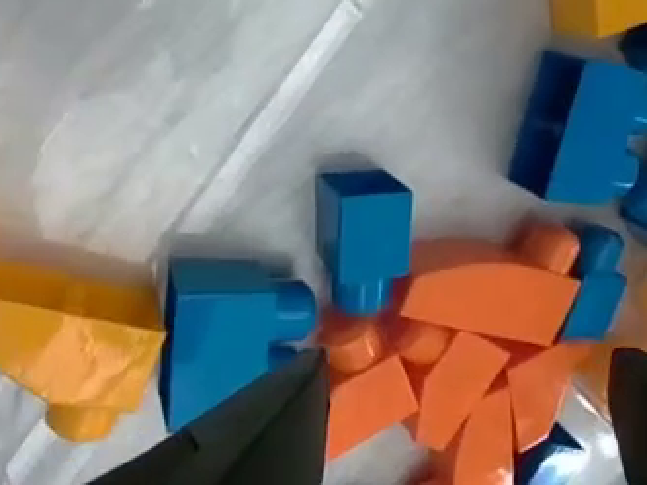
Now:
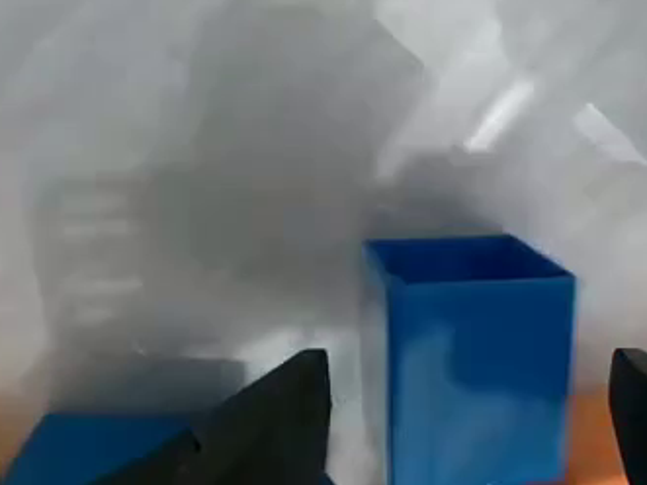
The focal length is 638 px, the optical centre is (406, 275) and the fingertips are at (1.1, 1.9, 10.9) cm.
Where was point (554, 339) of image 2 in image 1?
[404, 217]
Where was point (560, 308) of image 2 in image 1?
[406, 204]
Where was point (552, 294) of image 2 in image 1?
[403, 198]
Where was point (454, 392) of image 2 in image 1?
[362, 240]
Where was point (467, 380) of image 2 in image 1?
[368, 235]
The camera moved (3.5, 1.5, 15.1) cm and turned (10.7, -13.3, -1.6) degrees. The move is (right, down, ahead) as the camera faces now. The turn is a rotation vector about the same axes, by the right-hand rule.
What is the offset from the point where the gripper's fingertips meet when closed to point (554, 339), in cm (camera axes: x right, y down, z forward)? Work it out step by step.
In image 1: (404, 217)
Lens distortion: small
Without the rotation = (404, 217) rotated by (-10.7, 13.3, 1.6) degrees = (555, 339)
Shift in x = 555 - 554 = 1 px, too small to triangulate
Depth by eye ~ 10.6 cm
Right of the camera = (x - centre x) * depth / focal length = (554 - 406) * 10.6 / 638 = 2.5 cm
Down from the camera = (y - centre y) * depth / focal length = (339 - 275) * 10.6 / 638 = 1.1 cm
Offset = (right, down, depth) - fingertips = (2.5, 1.1, 10.6) - (1.1, 1.9, 10.9) = (1.4, -0.8, -0.3) cm
Between the fingers? yes
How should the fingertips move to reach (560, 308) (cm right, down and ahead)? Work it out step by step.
In image 1: (406, 204)
Lens distortion: small, but there's too little parallax to triangulate reliably
Depth by eye ~ 10.5 cm
Right of the camera = (x - centre x) * depth / focal length = (560 - 406) * 10.5 / 638 = 2.5 cm
Down from the camera = (y - centre y) * depth / focal length = (308 - 275) * 10.5 / 638 = 0.5 cm
Offset = (right, down, depth) - fingertips = (2.5, 0.5, 10.5) - (1.1, 1.9, 10.9) = (1.4, -1.4, -0.4) cm
Between the fingers? maybe
